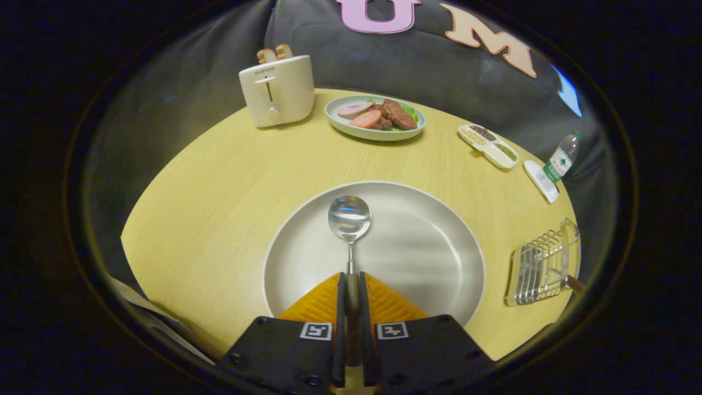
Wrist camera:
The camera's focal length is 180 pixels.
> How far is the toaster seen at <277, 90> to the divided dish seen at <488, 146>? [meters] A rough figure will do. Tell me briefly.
Around 0.46 m, point to point.
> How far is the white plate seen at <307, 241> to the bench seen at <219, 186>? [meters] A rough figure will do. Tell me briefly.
Around 0.19 m, point to point.
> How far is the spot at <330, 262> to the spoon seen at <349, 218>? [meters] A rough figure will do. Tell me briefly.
Around 0.05 m, point to point.
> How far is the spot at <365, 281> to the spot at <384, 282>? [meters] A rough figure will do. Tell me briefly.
Around 0.04 m, point to point.
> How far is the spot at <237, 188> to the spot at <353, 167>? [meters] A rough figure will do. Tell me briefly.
Around 0.18 m, point to point.
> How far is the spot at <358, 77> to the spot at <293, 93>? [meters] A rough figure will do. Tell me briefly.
Around 0.38 m, point to point.
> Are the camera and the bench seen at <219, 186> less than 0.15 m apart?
No
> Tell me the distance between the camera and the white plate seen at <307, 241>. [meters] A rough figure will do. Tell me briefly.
Depth: 0.17 m.
